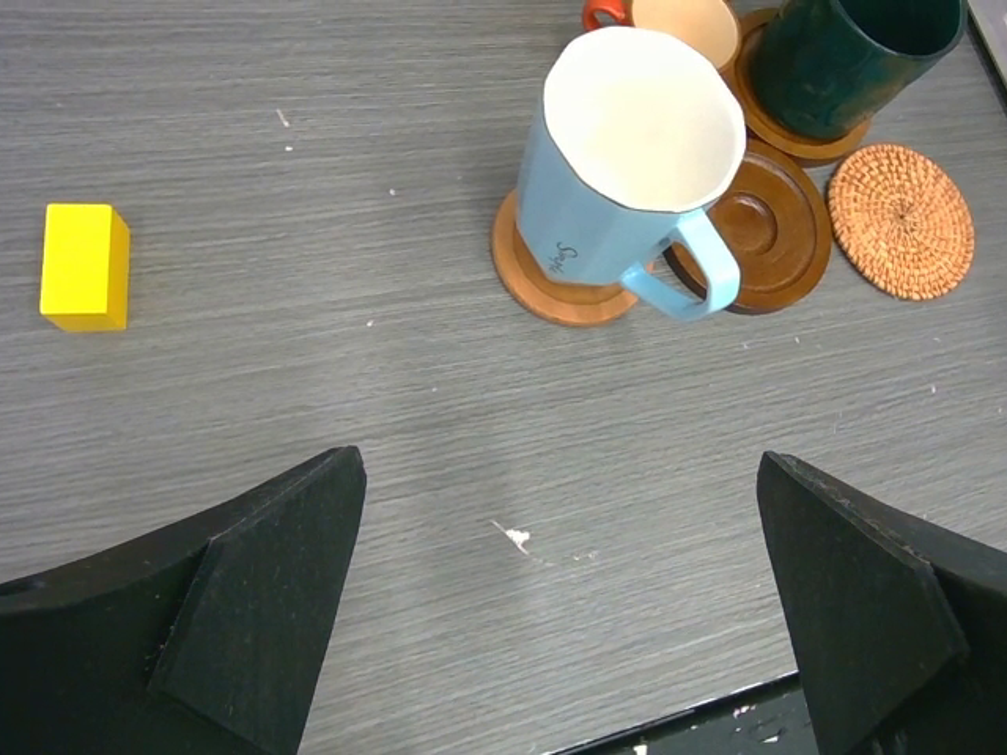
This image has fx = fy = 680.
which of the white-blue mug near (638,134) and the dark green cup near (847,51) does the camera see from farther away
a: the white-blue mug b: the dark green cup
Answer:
b
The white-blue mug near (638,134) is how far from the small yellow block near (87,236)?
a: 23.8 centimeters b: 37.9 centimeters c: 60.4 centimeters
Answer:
a
